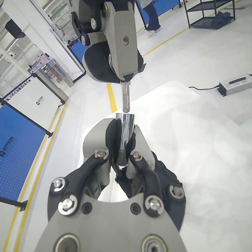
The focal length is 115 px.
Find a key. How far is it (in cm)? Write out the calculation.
Position in the image: (126, 100)
Endpoints: (125, 82), (126, 112)
Apparent size = √((126 - 125)² + (112 - 82)²) = 30 px
Real size ≈ 3.0 cm
Distance from the camera = focal length × real size / apparent size = 115 × 3.0 / 30 = 11.5 cm
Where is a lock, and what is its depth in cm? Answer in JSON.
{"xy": [126, 124], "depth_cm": 10.8}
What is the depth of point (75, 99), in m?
3.398
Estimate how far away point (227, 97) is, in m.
0.983
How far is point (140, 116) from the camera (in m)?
0.532
